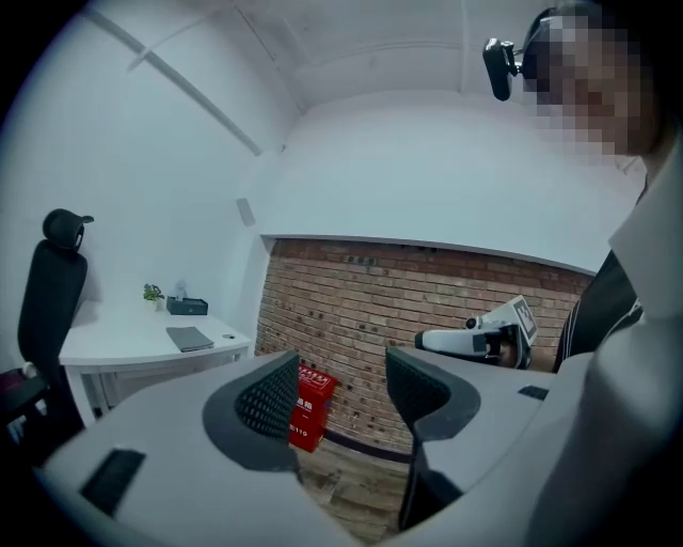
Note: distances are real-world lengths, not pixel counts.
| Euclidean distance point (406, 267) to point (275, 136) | 161.5 cm |
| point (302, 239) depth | 119.3 cm |
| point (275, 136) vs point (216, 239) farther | point (275, 136) |
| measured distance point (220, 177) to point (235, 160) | 20.1 cm |
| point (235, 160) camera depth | 96.2 cm |
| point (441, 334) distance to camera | 14.6 cm |
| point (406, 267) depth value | 89.7 cm |
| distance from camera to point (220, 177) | 89.6 cm |
